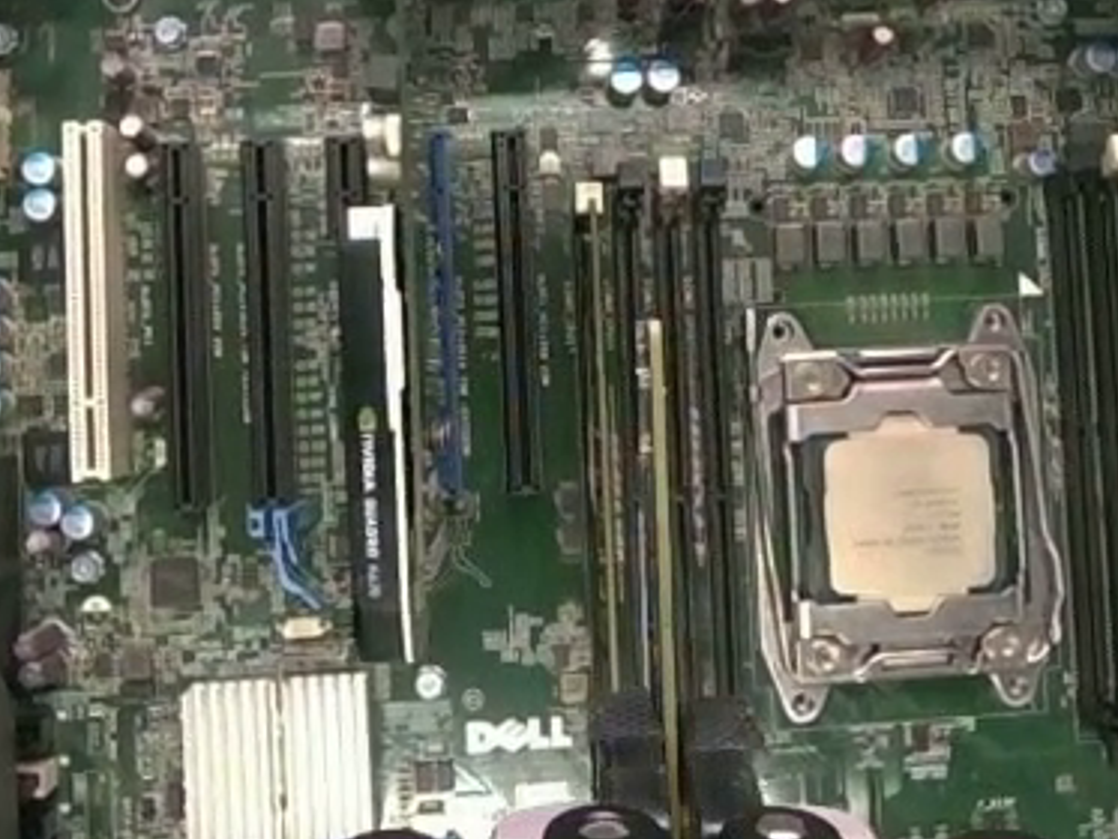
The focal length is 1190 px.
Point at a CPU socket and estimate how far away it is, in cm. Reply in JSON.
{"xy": [906, 513], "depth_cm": 29.5}
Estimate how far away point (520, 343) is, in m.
0.29
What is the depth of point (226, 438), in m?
0.29
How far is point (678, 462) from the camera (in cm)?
29.7
